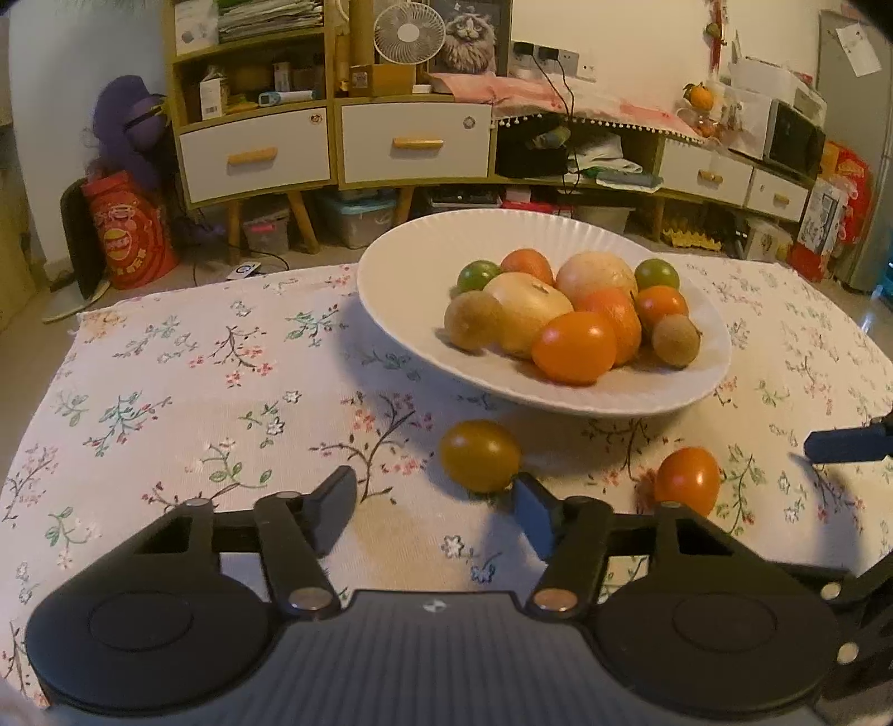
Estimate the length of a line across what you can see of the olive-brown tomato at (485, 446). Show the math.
Physical size ≈ 2.8 cm
Opposite edges: (460, 485), (499, 425)
Apparent size = √((499 - 460)² + (485 - 425)²) = 72 px
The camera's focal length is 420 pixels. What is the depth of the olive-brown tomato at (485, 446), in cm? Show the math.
Distance = focal length × physical size / apparent size = 420 × 2.8 / 72 = 16.3 cm
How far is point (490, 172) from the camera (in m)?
0.955
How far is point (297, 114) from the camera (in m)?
0.761
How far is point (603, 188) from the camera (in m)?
1.001
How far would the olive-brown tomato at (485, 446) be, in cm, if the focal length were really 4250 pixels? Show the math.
Distance = focal length × physical size / apparent size = 4250 × 2.8 / 72 = 165.3 cm
